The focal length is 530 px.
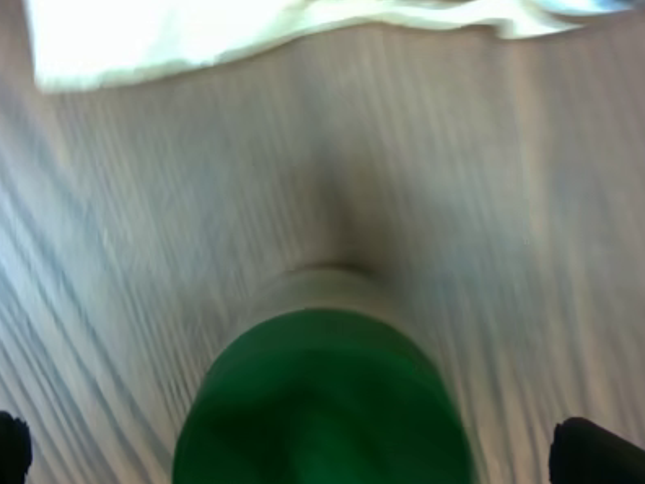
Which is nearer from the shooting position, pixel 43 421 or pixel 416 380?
pixel 416 380

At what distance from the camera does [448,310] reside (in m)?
0.19

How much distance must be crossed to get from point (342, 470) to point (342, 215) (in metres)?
0.10

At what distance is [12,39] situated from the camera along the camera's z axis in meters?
0.18

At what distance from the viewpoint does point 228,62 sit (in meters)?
0.18

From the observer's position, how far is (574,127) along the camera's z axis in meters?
0.18

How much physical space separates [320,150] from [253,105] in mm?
29

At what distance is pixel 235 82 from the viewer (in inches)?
7.30

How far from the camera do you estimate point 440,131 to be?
7.33 inches

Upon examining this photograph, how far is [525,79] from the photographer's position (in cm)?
18.4

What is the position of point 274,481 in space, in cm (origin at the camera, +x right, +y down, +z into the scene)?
(-0.9, 4.7, 10.2)

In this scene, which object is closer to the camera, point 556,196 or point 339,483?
point 339,483

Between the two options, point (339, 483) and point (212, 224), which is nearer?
point (339, 483)

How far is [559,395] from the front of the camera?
0.639 feet

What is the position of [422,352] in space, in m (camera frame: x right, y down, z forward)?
(0.036, 0.040, 0.194)

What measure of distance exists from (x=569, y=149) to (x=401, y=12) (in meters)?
0.07

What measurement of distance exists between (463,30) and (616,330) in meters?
0.12

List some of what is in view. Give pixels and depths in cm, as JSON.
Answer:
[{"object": "green-topped bottle", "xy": [320, 416], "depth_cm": 10.3}]
